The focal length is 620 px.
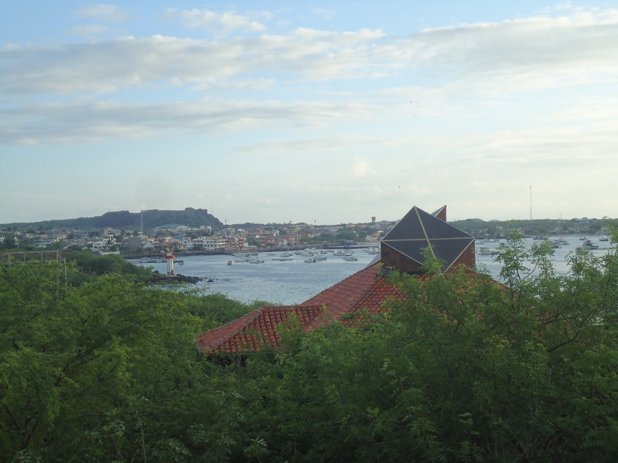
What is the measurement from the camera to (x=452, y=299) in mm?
8805

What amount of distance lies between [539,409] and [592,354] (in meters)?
1.07

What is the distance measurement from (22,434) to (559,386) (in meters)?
7.60

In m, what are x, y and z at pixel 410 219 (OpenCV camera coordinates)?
(3.70, -0.43, 22.69)

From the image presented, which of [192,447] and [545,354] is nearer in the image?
[545,354]

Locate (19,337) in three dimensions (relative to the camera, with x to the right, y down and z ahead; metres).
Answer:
(-4.62, 1.69, 9.86)

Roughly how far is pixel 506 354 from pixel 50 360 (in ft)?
21.2

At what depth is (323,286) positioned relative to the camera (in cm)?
7950

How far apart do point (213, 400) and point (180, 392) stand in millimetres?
1063

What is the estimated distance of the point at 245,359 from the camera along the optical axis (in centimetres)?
1667

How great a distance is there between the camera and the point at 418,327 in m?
8.88

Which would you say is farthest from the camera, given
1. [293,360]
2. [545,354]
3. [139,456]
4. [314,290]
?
[314,290]

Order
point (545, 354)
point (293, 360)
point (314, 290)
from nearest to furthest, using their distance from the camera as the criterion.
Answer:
1. point (545, 354)
2. point (293, 360)
3. point (314, 290)

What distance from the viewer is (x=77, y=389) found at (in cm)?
946

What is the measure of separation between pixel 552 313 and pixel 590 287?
1.96 ft

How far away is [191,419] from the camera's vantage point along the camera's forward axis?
10.7 meters

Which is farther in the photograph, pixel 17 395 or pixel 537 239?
pixel 537 239

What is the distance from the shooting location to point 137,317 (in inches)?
432

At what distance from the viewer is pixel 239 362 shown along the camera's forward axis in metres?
15.8

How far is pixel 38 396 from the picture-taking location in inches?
352

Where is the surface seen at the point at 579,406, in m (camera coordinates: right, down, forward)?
(3.28, 2.12, 7.50)

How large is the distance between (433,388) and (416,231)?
1371 cm

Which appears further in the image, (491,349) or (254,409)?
(254,409)
